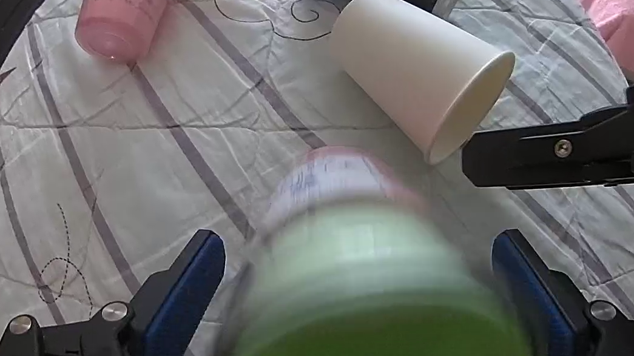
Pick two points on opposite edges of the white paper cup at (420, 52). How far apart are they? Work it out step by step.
Actual size ≈ 5.7 cm
Edge pixels: (389, 116), (438, 17)
Apparent size = √((438 − 389)² + (116 − 17)²) = 110 px
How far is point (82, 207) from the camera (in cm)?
17.3
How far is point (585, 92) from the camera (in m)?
0.25
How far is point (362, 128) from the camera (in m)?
0.21
